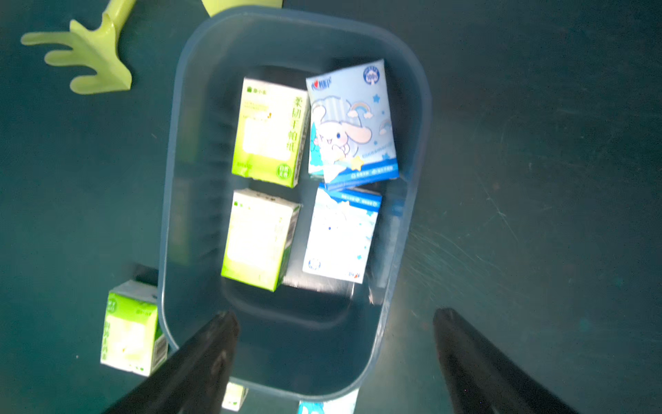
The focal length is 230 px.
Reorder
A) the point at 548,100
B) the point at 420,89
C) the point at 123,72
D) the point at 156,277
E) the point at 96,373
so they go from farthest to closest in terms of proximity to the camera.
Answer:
1. the point at 96,373
2. the point at 156,277
3. the point at 123,72
4. the point at 548,100
5. the point at 420,89

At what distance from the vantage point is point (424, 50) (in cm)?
19.5

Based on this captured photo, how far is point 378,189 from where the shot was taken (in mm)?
194

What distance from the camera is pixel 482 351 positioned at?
71 mm

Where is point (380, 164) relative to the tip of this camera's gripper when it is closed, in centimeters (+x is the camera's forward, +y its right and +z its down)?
(6.7, 3.4, -7.1)

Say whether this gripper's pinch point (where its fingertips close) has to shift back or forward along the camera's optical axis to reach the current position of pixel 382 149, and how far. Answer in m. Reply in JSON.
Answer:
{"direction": "forward", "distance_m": 0.066}

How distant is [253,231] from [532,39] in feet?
0.894

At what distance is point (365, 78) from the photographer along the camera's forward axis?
155mm

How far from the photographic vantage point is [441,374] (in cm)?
23.0

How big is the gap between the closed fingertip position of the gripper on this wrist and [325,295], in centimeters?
13.7

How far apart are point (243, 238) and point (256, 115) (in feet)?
0.314

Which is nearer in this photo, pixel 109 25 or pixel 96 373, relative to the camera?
pixel 109 25

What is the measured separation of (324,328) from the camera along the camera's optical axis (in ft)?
0.695

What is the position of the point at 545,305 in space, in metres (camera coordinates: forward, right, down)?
(0.214, 0.197, 0.094)

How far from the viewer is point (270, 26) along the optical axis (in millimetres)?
161

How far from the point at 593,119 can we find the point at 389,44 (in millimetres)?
189

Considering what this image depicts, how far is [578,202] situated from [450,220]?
108 mm

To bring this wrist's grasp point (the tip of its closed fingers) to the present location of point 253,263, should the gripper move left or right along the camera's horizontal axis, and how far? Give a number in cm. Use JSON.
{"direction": "left", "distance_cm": 6.7}

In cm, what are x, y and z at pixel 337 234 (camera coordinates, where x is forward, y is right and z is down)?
(19.2, 0.6, 2.9)

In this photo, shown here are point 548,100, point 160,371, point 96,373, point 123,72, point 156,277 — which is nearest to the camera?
point 160,371

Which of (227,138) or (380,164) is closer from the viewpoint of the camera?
(380,164)

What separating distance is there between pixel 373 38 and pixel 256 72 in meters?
0.109

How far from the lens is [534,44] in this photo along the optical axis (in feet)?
0.617

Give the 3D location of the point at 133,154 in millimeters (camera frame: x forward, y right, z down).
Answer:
(226, -192, -38)

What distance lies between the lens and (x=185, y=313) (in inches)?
7.26

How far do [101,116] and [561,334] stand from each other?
0.477 metres
